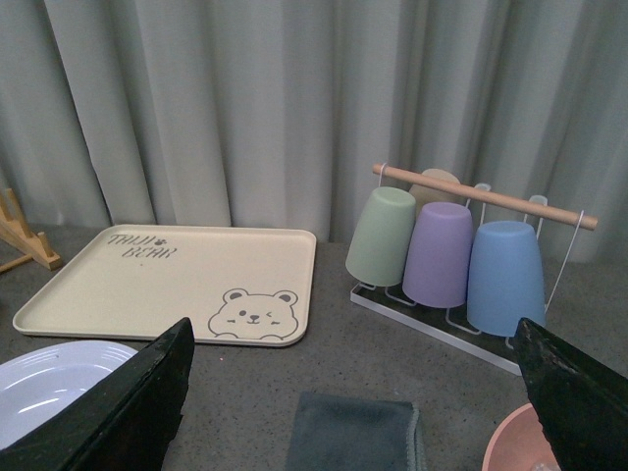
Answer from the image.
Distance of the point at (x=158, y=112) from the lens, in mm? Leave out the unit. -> 578
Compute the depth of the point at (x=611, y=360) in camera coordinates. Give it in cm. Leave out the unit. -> 45.6
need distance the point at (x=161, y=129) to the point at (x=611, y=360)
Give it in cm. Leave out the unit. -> 67.5
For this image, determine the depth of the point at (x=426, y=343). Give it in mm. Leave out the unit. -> 476
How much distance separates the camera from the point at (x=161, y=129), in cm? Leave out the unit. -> 59.3
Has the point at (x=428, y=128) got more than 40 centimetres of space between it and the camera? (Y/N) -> Y
